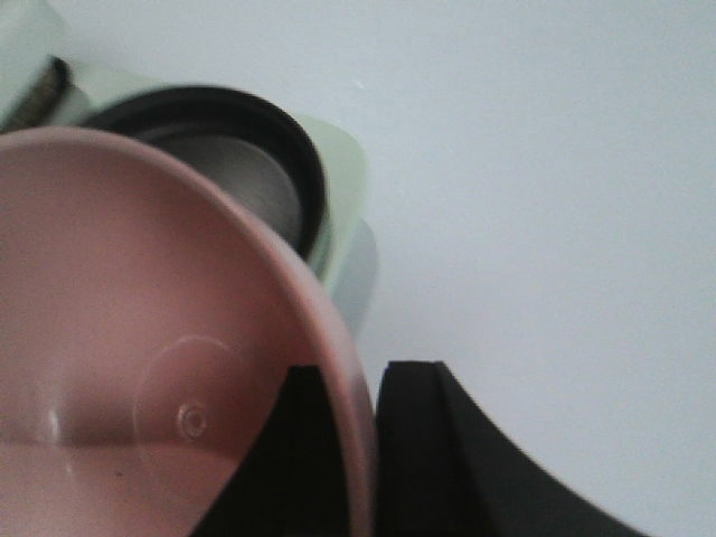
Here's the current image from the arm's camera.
hey which is further back, pixel (663,55) or pixel (265,395)
Answer:
pixel (663,55)
Looking at this photo, what's the depth of pixel (204,30)? Roughly is fine.
Answer:
43 cm
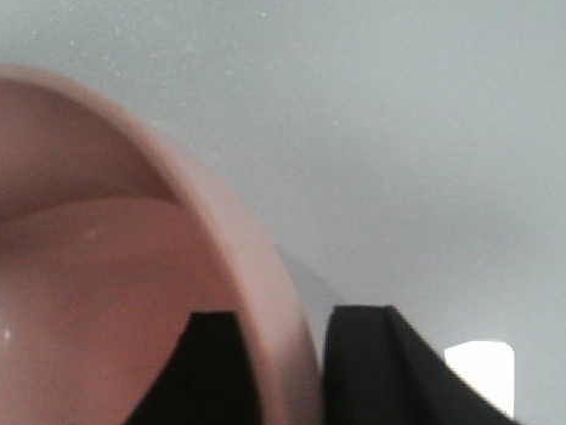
hey which is further back, pixel (361,332) or pixel (371,81)
Answer:
pixel (371,81)
Looking at this photo, what's the depth of pixel (60,366)? Roughly is fine.
Answer:
15 cm
